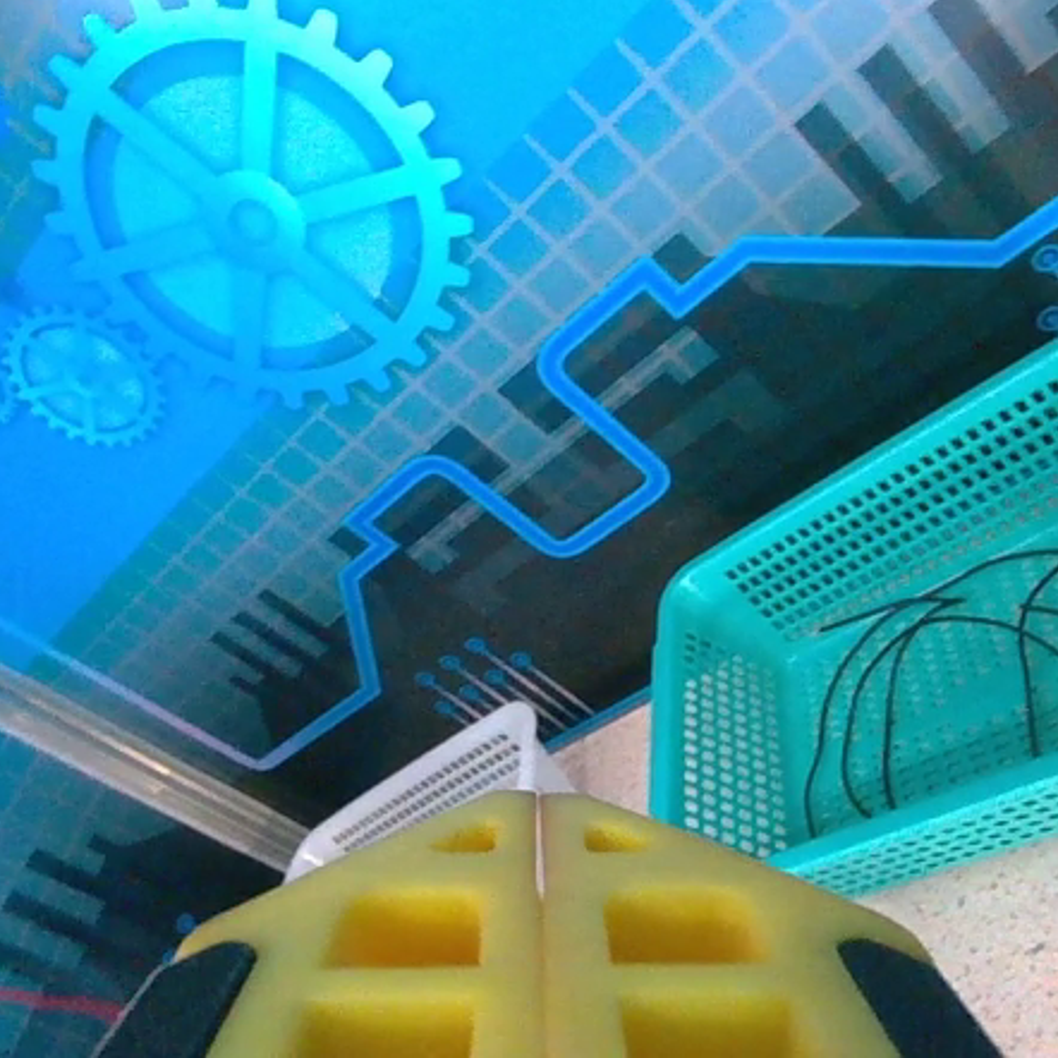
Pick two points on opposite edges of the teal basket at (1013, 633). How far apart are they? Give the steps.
True span: about 24.5 cm
Edges: (901, 436), (1027, 841)
Span in the image = sqrt((1027 - 901)^2 + (841 - 436)^2) = 424 px
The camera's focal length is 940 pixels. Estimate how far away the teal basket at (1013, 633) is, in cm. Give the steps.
Depth = focal length * true span / span in the image = 940 * 24.5 / 424 = 54.3 cm
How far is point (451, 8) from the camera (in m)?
0.52
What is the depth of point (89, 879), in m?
0.92
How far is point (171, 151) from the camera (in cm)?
58.8
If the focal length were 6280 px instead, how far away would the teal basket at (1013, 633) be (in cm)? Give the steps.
Depth = focal length * true span / span in the image = 6280 * 24.5 / 424 = 362.9 cm
